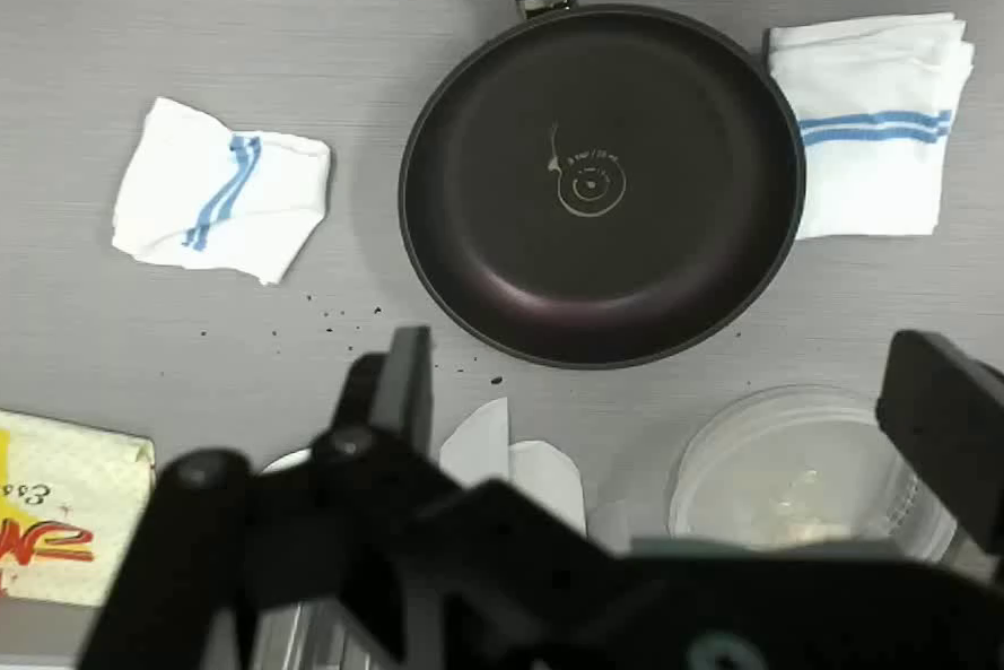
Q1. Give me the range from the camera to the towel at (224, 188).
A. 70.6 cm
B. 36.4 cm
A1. A.

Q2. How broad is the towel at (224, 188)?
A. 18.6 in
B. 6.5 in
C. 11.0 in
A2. B.

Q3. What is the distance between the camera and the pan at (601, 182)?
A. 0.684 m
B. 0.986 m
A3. A.

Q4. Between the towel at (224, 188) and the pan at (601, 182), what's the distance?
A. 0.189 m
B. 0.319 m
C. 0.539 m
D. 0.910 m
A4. B.

